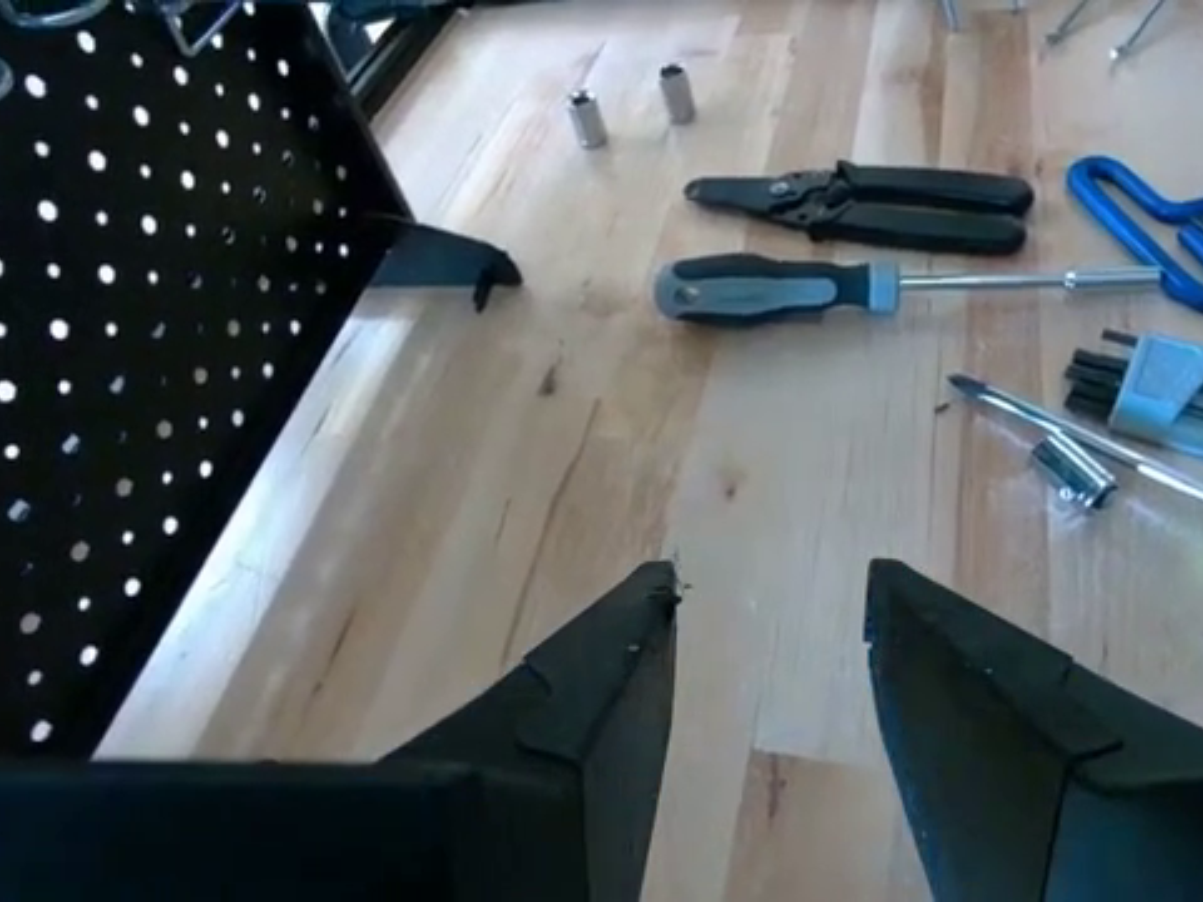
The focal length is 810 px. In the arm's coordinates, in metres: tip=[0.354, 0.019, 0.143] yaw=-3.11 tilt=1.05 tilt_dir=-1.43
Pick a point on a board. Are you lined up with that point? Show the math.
Board: at (76, 326)
Where the gripper would land if lowered vertically: (847, 865)
Error right in the picture ~ -0.222 m
Error up in the picture ~ 0.142 m
Picture right, in the arm's axes = (cos(yaw), sin(yaw)) = (cos(-3.11), sin(-3.11)) = (-1.000, -0.032)
Picture up, in the arm's axes = (-sin(yaw), cos(yaw)) = (0.032, -1.000)
Move = error right * picture right + error up * picture up = -0.222 * (-1.000, -0.032) + 0.142 * (0.032, -1.000) = (0.227, -0.135) m
Target = tip + move = (0.354, 0.019) + (0.227, -0.135) = (0.581, -0.116) m
Distance to move = sqrt(0.227**2 + (-0.135)**2) = 0.264 m
Lined up (within 0.02 m)? 0.264 >= 0.02, so no
